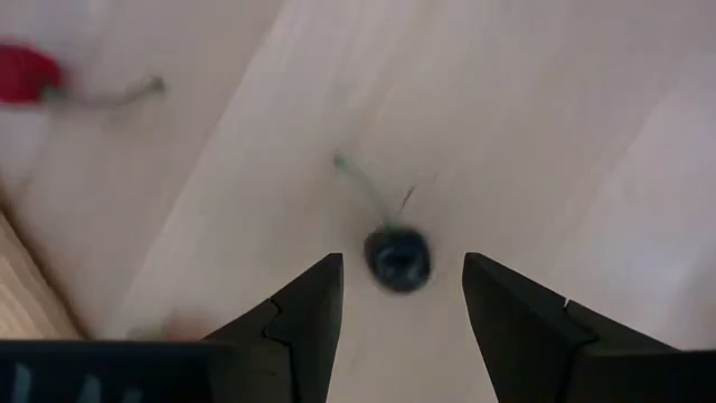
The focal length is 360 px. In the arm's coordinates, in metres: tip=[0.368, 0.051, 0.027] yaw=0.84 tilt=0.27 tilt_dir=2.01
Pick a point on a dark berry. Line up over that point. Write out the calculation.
Dark berry: pixel (397, 256)
Going straight down, the gripper lands at: (383, 252)
Gap right in the image ≈ 0.006 m
Gap up in the image ≈ -0.002 m
Image right, in the arm's axes = (cos(yaw), sin(yaw)) = (cos(0.84), sin(0.84)) = (0.667, 0.745)
Image up, in the arm's axes = (-sin(yaw), cos(yaw)) = (-0.745, 0.667)
Move = gap right × image right + gap up × image up = 0.006 × (0.667, 0.745) + (-0.002) × (-0.745, 0.667) = (0.005, 0.003) m
New position = tip + move = (0.368, 0.051) + (0.005, 0.003) = (0.373, 0.054) m
Length of the move = √(0.005² + 0.003²) = 0.006 m
Already lined up (within 0.02 m)? 0.006 < 0.02, so yes
